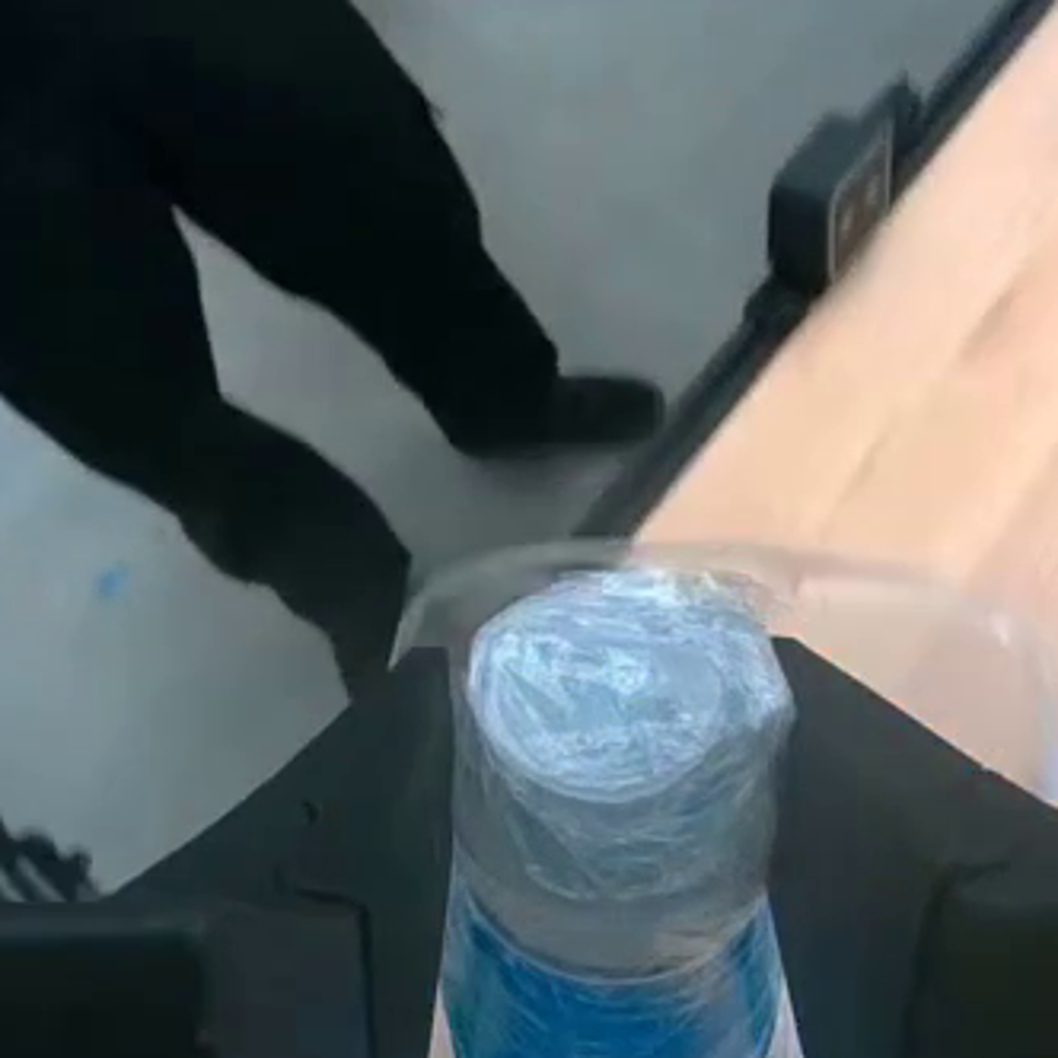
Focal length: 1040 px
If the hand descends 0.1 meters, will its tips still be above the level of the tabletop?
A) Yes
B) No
A
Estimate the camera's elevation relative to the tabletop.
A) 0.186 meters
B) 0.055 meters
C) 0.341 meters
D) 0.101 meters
C
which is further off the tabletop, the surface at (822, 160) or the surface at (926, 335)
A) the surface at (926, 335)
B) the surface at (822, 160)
B
